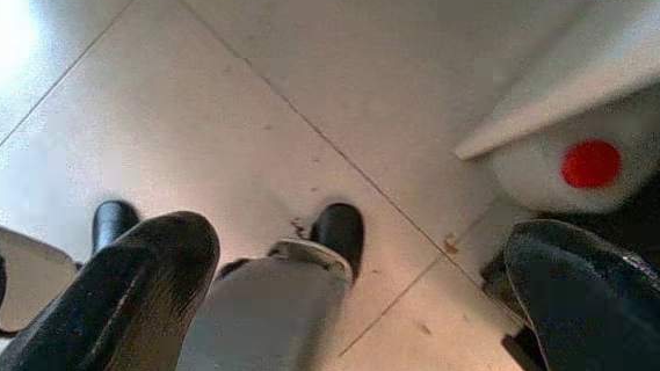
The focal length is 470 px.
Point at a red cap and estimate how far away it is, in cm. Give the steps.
Position in the image: (590, 162)
Edges: (590, 139), (590, 189)
Span in the image = 189 - 139 = 50 px
Physical span ~ 4.6 cm
Depth = focal length * physical span / span in the image = 470 * 4.6 / 50 = 43.2 cm
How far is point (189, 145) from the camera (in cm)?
67.1
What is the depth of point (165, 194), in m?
0.672
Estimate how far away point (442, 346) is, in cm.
63.7
